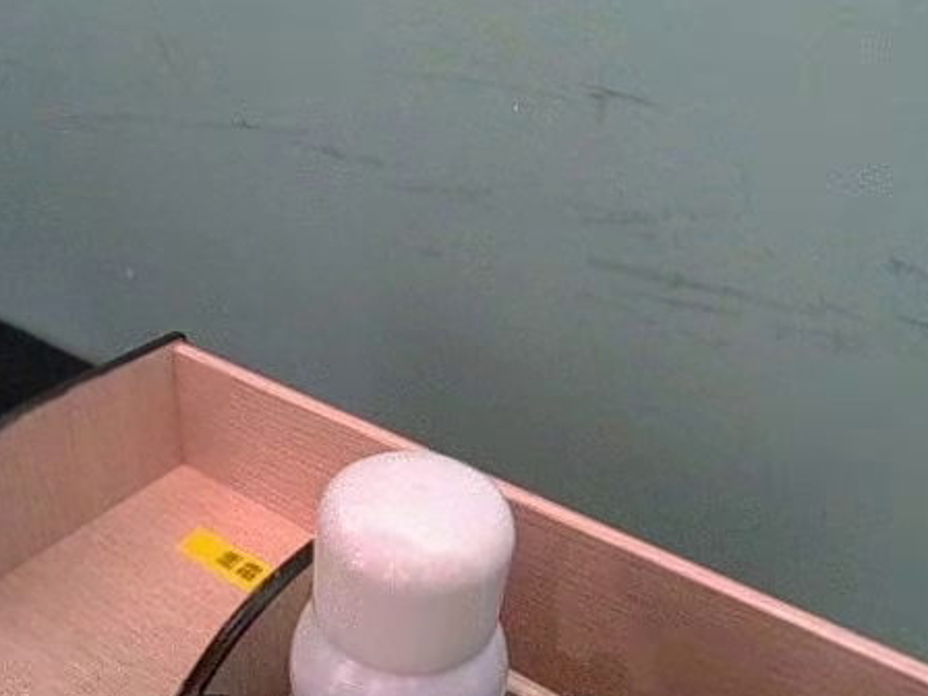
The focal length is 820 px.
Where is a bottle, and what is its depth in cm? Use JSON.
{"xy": [396, 663], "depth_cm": 14.4}
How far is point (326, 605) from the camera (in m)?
0.149
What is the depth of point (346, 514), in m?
0.141
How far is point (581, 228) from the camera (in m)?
0.316
